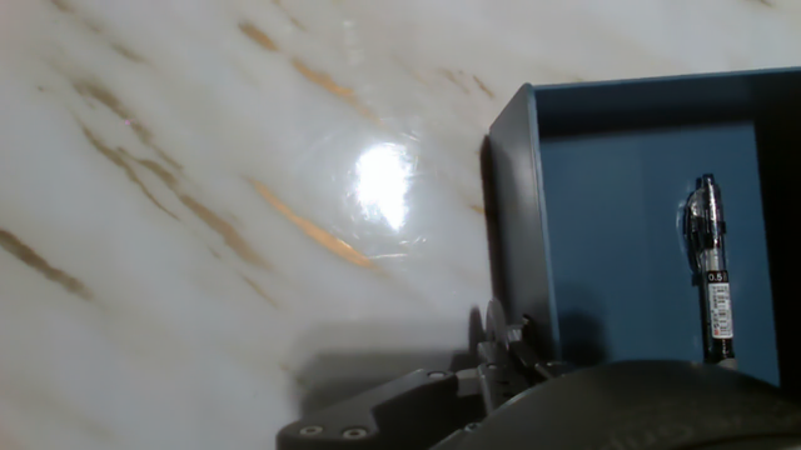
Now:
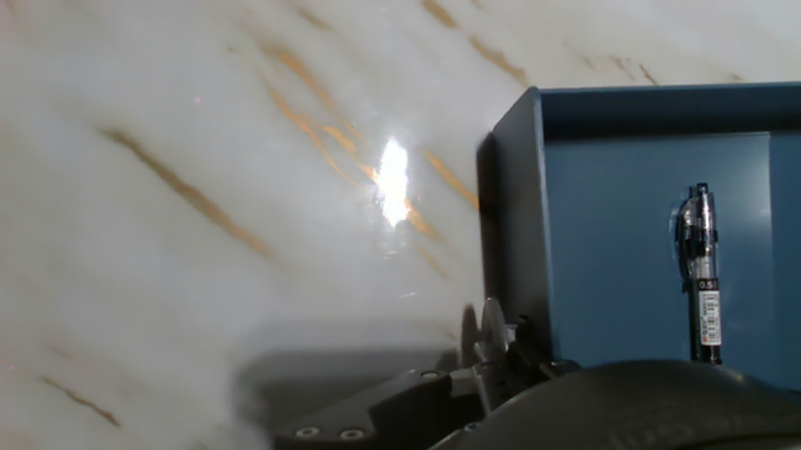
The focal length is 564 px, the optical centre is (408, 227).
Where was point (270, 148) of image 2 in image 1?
[86, 186]
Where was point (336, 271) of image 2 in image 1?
[158, 308]
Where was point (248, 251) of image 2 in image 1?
[65, 293]
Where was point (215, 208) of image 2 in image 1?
[31, 251]
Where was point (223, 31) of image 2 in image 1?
[34, 72]
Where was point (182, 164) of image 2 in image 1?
out of view
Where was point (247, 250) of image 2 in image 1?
[64, 292]
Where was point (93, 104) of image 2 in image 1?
out of view
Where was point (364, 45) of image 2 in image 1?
[181, 75]
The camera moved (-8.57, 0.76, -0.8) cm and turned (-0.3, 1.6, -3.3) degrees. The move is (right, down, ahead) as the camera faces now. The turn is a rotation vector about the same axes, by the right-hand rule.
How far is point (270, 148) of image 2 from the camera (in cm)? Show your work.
In image 1: (86, 186)
Lens distortion: small
With the camera's turn undone = (86, 186) rotated by (0.3, -1.6, 3.3) degrees = (68, 163)
Disparity in x = 68 - 270 = -202 px
Pixels from centre = 68 - 408 = -340 px
Depth = (focal length * move right - pixels from centre * move ahead) / disparity = (564 * (-8.57) - (-340) * (-0.8)) / (-202) = (-4833.48 - 272) / (-202) = -5105.48 / (-202) = 25.3 cm
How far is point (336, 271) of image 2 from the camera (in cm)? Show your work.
In image 1: (158, 308)
Lens distortion: small
With the camera's turn undone = (158, 308) rotated by (0.3, -1.6, 3.3) degrees = (135, 291)
Disparity in x = 135 - 336 = -201 px
Pixels from centre = 135 - 408 = -273 px
Depth = (focal length * move right - pixels from centre * move ahead) / disparity = (564 * (-8.57) - (-273) * (-0.8)) / (-201) = (-4833.48 - 218.4) / (-201) = -5051.88 / (-201) = 25.1 cm
